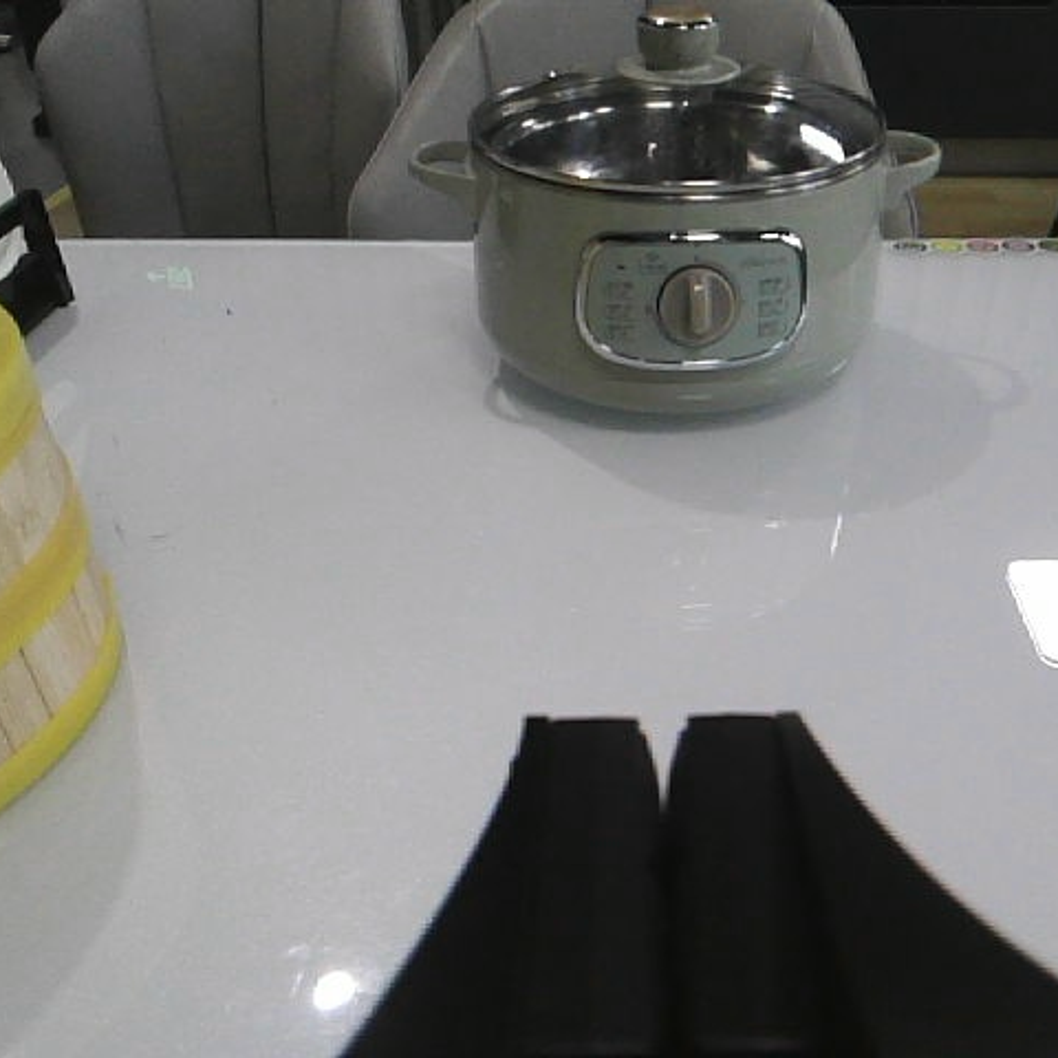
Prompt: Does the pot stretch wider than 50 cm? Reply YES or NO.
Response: NO.

